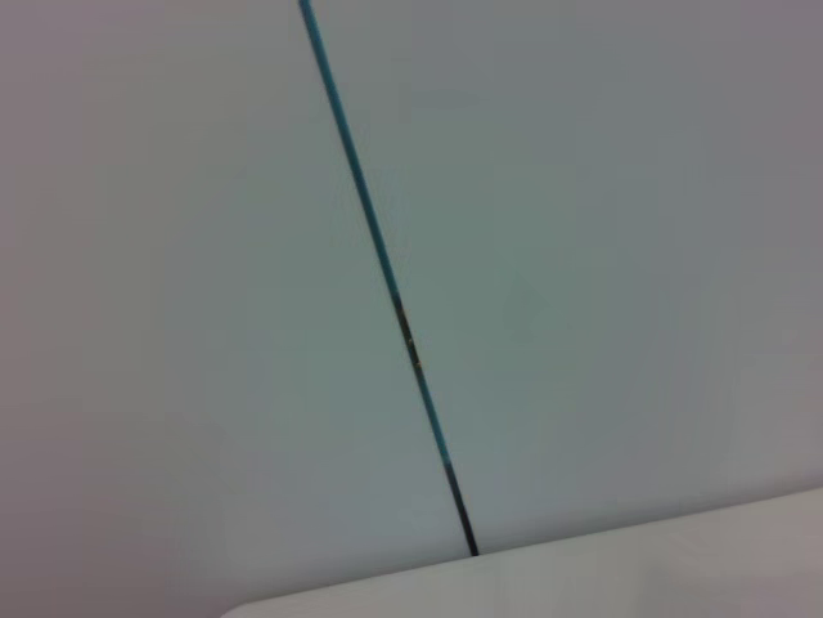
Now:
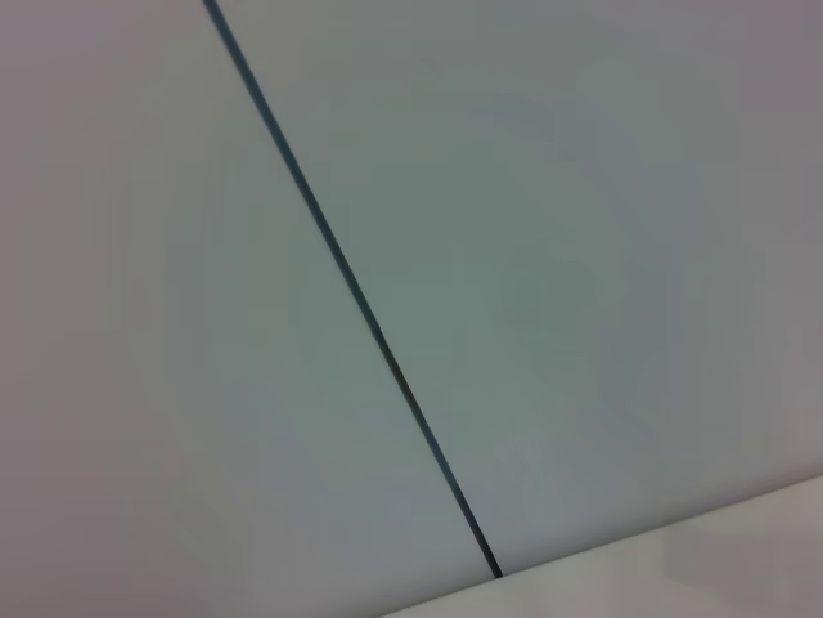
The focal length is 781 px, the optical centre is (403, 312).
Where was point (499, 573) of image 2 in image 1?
[475, 551]
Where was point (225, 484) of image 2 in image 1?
[224, 428]
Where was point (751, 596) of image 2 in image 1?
[719, 595]
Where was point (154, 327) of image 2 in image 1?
[181, 262]
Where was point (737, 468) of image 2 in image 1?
[717, 475]
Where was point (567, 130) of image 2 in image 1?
[608, 122]
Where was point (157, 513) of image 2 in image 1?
[152, 448]
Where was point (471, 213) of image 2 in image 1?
[504, 190]
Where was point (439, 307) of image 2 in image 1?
[459, 278]
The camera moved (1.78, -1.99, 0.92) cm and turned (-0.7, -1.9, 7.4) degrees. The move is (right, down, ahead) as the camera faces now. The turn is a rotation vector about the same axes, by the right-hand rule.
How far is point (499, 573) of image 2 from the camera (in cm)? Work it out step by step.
Same point in image 1: (475, 551)
Lens distortion: small
Without the rotation = (475, 551) rotated by (0.7, 1.9, -7.4) degrees = (530, 529)
Disparity in y = 529 − 573 = -44 px
Pixels from centre = 529 − 312 = 217 px
Depth = (focal length × move down − pixels from centre × move ahead) / disparity = (781 × (-1.99) − 217 × 0.92) / (-44) = (-1554.19 − 199.64) / (-44) = -1753.83 / (-44) = 39.9 cm
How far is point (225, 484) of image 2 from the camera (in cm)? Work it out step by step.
Same point in image 1: (224, 428)
Lens distortion: small
Without the rotation = (224, 428) rotated by (0.7, 1.9, -7.4) degrees = (267, 438)
Disparity in y = 438 − 484 = -46 px
Pixels from centre = 438 − 312 = 126 px
Depth = (focal length × move down − pixels from centre × move ahead) / disparity = (781 × (-1.99) − 126 × 0.92) / (-46) = (-1554.19 − 115.92) / (-46) = -1670.11 / (-46) = 36.3 cm
